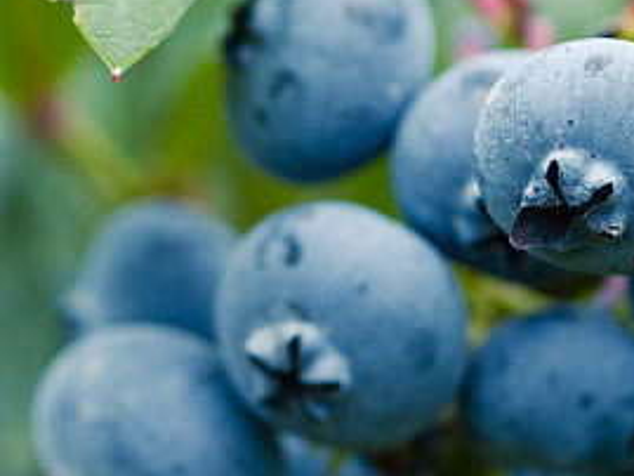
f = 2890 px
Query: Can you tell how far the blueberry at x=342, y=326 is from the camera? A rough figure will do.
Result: Relative to the camera, the blueberry at x=342, y=326 sits at a depth of 17 cm.
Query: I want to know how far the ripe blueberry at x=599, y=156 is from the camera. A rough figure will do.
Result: The distance from the camera to the ripe blueberry at x=599, y=156 is 16 cm.
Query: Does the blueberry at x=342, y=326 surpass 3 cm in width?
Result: No.
